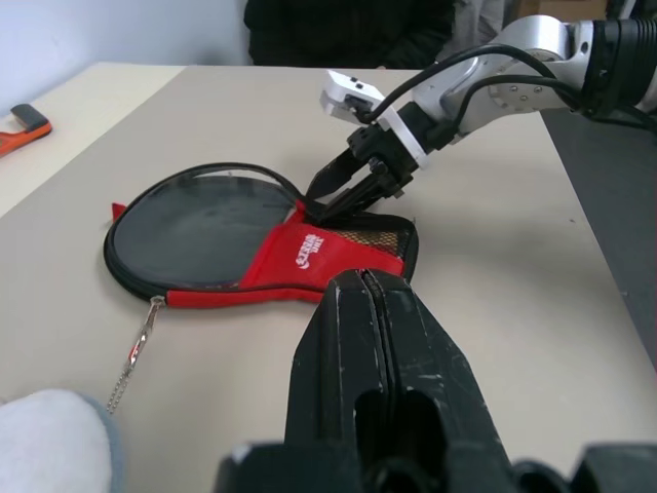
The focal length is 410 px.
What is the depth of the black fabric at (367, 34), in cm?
94.9
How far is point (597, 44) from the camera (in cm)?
26.1
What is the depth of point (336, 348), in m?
0.07
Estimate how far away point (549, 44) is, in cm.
26.8
